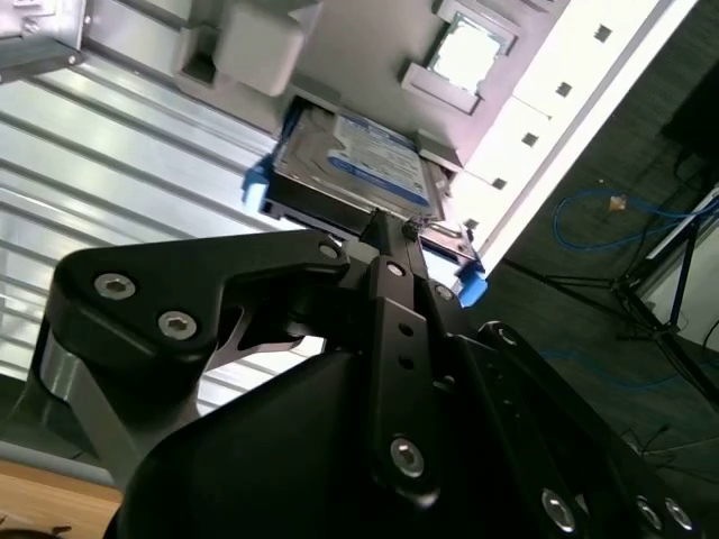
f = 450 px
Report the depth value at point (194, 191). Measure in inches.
Estimated at 14.2 in.

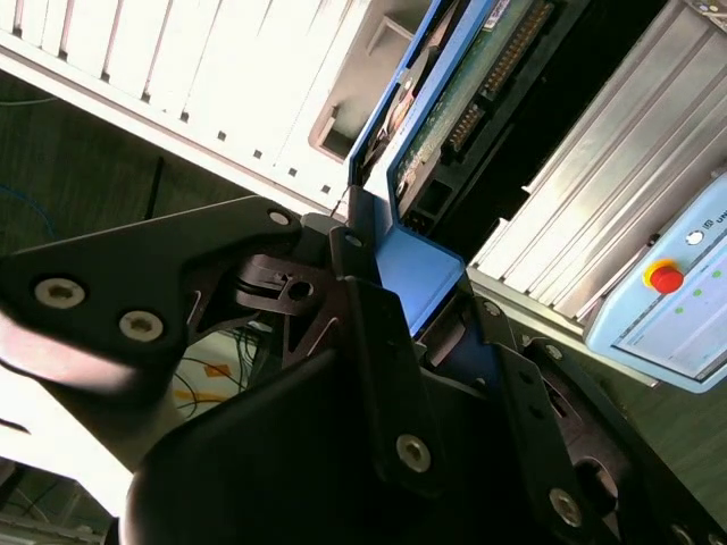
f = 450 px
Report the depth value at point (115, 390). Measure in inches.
Estimated at 2.6 in.

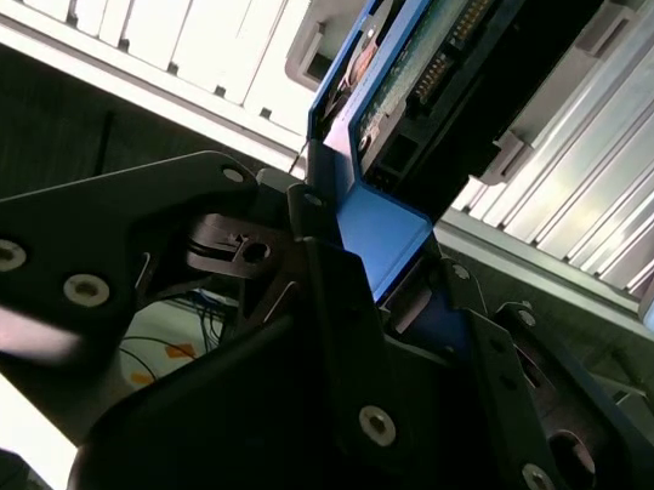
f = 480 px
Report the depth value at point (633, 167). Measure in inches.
Estimated at 16.3 in.

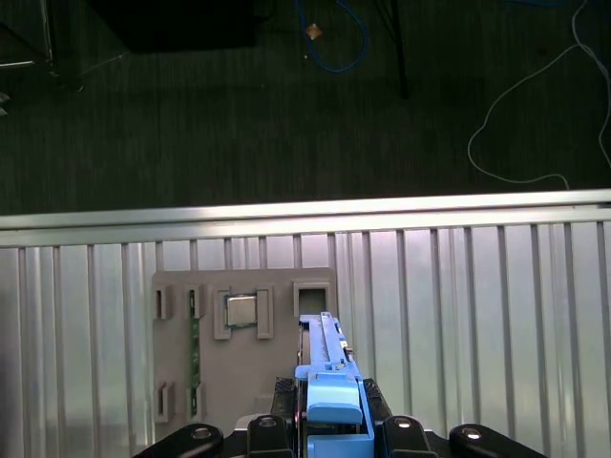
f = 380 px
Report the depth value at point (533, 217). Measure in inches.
Estimated at 17.3 in.

